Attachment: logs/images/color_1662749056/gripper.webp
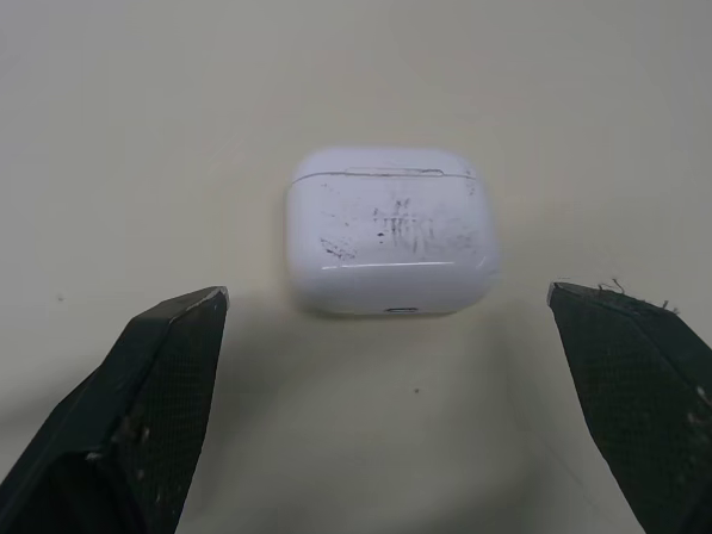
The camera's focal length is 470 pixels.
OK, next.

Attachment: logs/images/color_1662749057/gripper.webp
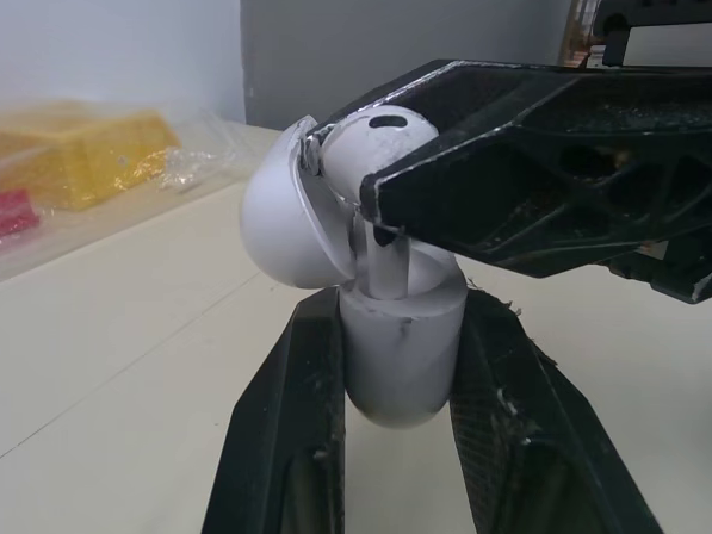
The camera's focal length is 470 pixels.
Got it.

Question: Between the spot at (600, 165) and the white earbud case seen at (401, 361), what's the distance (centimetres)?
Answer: ~3.9 cm

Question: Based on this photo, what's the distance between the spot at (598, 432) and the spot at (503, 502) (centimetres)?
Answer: ~1.6 cm

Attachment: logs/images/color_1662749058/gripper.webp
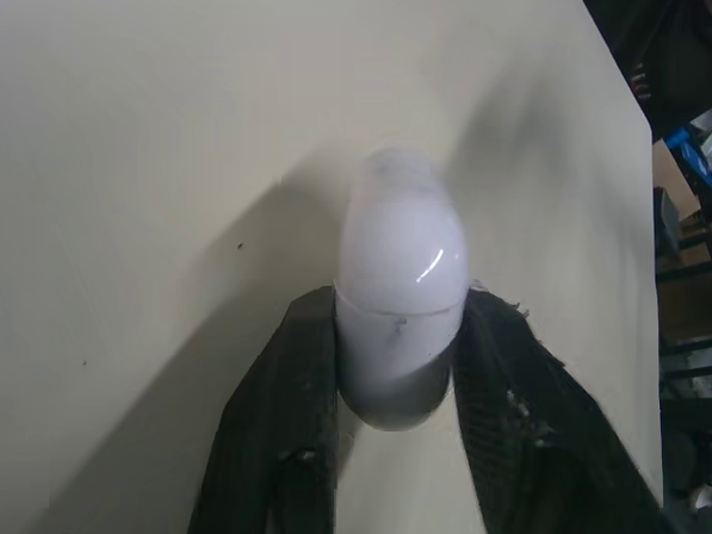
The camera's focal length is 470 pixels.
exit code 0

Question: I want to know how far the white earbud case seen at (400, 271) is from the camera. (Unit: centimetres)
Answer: ~6.8 cm

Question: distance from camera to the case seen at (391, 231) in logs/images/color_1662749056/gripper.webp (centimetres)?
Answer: ~10.0 cm

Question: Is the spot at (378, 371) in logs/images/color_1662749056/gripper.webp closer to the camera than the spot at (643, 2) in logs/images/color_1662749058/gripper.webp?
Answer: yes

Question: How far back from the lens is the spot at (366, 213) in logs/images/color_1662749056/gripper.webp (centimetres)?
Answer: ~10.1 cm

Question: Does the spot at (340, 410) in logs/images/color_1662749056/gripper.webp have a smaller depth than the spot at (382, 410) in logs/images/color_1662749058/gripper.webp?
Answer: no

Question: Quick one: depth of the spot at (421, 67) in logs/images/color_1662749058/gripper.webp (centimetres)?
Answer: ~18.8 cm

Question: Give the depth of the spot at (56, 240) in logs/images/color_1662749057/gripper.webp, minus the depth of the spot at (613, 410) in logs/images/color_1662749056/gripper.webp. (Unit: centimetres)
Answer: 29.7 cm

